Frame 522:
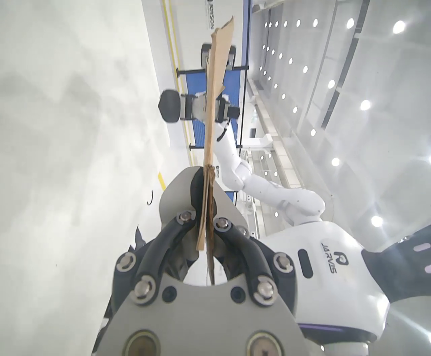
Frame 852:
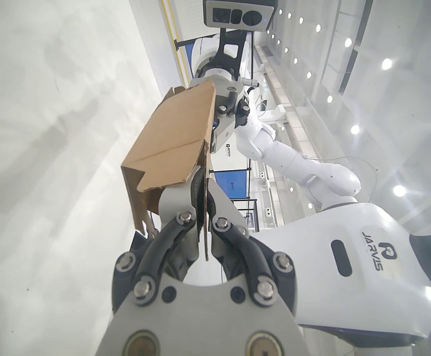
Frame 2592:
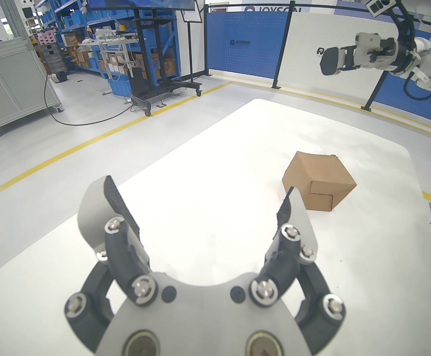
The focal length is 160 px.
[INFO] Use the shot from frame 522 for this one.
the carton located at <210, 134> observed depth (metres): 0.11
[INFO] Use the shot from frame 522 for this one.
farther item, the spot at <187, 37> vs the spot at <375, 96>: spot at <375, 96>
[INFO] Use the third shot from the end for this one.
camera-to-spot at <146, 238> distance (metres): 1.74
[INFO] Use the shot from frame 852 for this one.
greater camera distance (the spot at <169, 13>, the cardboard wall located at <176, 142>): spot at <169, 13>
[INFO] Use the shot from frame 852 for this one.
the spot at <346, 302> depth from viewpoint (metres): 0.26
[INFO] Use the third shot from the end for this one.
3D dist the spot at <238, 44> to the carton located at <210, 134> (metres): 3.02
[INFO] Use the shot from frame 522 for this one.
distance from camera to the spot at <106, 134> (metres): 0.32
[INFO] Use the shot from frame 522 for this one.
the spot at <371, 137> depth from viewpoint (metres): 3.13
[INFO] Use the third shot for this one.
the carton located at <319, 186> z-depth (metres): 0.27
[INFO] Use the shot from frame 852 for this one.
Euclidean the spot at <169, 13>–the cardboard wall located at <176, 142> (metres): 3.07
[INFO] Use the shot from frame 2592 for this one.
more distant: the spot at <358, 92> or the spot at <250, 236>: spot at <358, 92>
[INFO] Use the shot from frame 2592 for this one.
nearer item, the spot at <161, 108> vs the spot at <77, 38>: spot at <161, 108>
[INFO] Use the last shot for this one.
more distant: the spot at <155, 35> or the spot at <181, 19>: spot at <181, 19>
